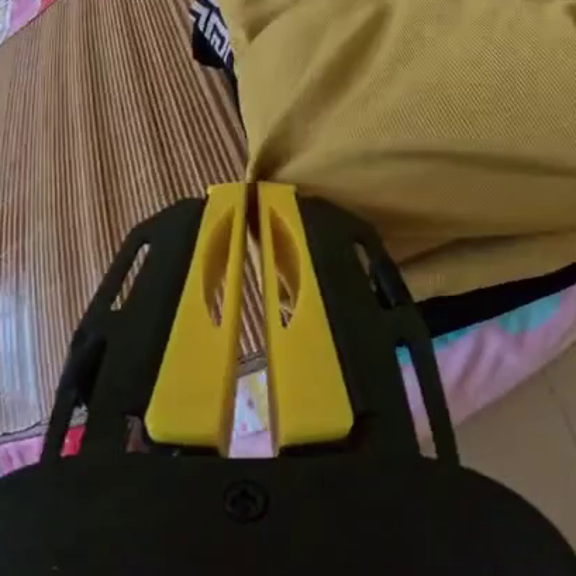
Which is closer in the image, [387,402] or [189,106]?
[387,402]

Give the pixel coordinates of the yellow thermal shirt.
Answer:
(472,71)

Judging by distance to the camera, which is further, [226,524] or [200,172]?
[200,172]

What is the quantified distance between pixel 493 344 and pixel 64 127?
21.17 inches

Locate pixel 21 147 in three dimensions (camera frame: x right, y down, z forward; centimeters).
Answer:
(-38.5, -18.7, 46.0)

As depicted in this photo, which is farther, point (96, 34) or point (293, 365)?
point (96, 34)

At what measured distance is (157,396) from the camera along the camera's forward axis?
0.07 meters

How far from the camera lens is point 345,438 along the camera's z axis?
0.07 m

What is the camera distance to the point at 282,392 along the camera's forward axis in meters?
0.07

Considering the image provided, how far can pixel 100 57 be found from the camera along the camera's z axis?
17.97 inches

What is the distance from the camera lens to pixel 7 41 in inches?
23.02

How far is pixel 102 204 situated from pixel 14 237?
14.6 cm

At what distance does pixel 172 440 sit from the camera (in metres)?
0.06

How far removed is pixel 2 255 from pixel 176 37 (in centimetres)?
36.3

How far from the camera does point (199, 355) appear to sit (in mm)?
74

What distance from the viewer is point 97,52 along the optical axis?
0.46 m

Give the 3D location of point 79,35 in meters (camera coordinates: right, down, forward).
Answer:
(-0.341, -0.398, 0.492)

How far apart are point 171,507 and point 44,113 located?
59.8 cm
